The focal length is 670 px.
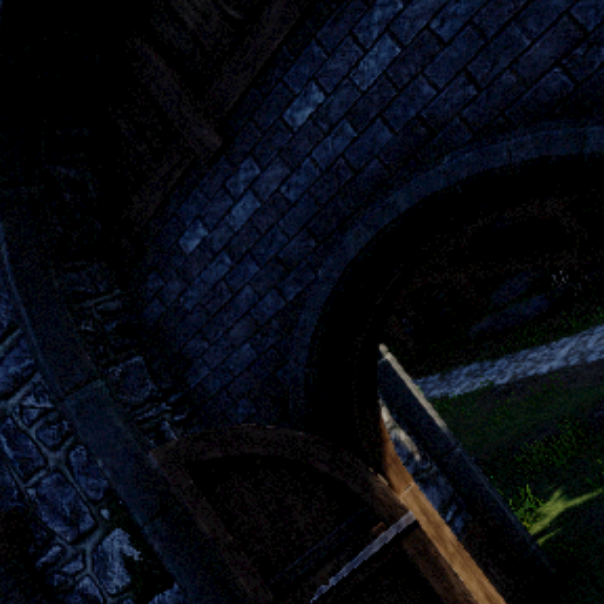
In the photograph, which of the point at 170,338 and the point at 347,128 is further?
the point at 170,338

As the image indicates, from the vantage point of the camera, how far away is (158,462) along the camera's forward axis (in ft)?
14.8

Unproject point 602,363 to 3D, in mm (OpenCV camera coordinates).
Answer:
(6010, 1430, 15354)

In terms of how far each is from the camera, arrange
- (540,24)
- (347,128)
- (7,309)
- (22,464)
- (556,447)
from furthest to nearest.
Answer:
(556,447) → (22,464) → (7,309) → (347,128) → (540,24)

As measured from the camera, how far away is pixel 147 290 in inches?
233

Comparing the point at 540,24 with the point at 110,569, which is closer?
the point at 540,24

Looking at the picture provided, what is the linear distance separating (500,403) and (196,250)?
12.4 m

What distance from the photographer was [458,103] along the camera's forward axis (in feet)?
14.4

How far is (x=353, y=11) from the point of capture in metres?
4.57

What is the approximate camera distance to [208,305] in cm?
563

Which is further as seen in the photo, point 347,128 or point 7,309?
point 7,309

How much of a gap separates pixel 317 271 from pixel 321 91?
1203 millimetres

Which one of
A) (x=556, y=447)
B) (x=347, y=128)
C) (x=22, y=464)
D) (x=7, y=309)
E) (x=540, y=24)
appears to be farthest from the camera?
(x=556, y=447)

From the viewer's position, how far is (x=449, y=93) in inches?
174

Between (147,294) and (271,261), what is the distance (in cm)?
135

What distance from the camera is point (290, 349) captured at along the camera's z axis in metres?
5.34

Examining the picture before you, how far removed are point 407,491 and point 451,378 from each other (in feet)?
51.4

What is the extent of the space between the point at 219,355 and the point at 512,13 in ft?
10.1

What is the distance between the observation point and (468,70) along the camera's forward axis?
4.34m

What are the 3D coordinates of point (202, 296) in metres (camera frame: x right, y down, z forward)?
(-0.87, -0.02, 5.64)

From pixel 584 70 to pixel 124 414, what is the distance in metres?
3.65

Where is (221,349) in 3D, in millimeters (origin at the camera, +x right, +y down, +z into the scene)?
(-713, 419, 5666)

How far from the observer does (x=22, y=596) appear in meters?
6.09
